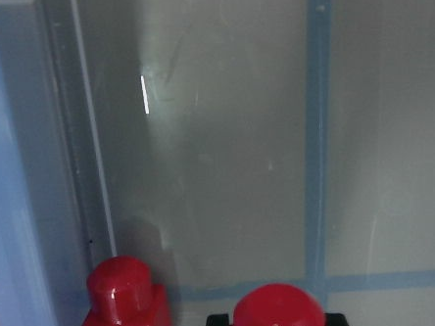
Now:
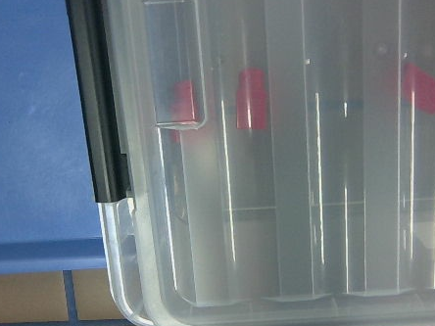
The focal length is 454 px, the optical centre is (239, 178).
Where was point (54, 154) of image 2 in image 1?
out of view
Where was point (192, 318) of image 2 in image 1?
out of view
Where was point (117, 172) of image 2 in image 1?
out of view
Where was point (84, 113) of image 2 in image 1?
out of view
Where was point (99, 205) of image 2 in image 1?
out of view
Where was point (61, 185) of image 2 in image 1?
out of view
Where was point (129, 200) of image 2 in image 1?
out of view
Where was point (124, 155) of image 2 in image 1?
out of view
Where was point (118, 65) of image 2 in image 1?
out of view
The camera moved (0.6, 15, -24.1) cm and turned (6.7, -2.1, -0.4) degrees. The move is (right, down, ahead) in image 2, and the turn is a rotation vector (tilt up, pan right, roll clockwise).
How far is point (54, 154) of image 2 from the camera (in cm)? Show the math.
In image 1: out of view, so can't triangulate
Depth by eye ≈ 46.7 cm
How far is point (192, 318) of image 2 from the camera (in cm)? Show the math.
In image 1: out of view, so can't triangulate
Depth by eye ≈ 31.8 cm
